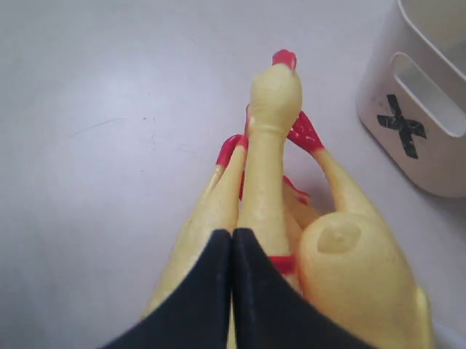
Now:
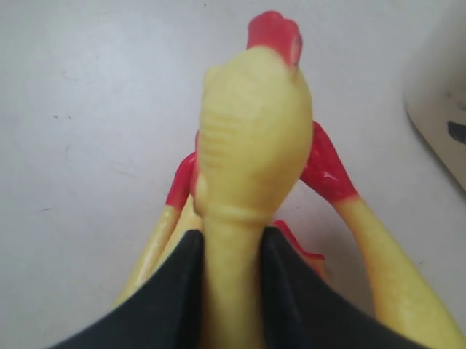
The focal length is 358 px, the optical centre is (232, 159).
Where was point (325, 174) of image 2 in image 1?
[307, 137]
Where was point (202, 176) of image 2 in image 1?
[251, 116]
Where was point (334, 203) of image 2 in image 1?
[312, 152]
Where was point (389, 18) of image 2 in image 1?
[348, 61]
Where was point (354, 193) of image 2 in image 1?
[323, 147]
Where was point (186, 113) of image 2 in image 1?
[224, 116]
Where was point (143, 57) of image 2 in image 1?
[196, 84]
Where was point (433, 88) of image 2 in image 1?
[367, 96]
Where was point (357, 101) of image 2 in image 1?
[328, 109]
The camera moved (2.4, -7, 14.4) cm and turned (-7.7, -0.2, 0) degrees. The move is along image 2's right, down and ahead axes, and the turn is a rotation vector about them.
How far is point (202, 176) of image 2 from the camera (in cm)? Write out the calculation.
In image 1: (251, 116)
Lens distortion: small
Corrected for the turn = (251, 116) rotated by (7.7, 0.2, 0) degrees = (253, 66)
Parallax in y = 66 − 176 = -110 px
Pixels from centre = 66 − 159 = -93 px
Depth = (focal length × move down − pixels from centre × move ahead) ÷ parallax = (358 × (-7) − (-93) × 14.4) ÷ (-110) = (-2506 − (-1339.2)) ÷ (-110) = -1166.8 ÷ (-110) = 10.6 cm
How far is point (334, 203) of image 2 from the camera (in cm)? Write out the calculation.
In image 1: (312, 152)
Lens distortion: small
Corrected for the turn = (312, 152) rotated by (7.7, 0.2, 0) degrees = (314, 103)
Parallax in y = 103 − 203 = -100 px
Pixels from centre = 103 − 159 = -56 px
Depth = (focal length × move down − pixels from centre × move ahead) ÷ parallax = (358 × (-7) − (-56) × 14.4) ÷ (-100) = (-2506 − (-806.4)) ÷ (-100) = -1699.6 ÷ (-100) = 17.0 cm
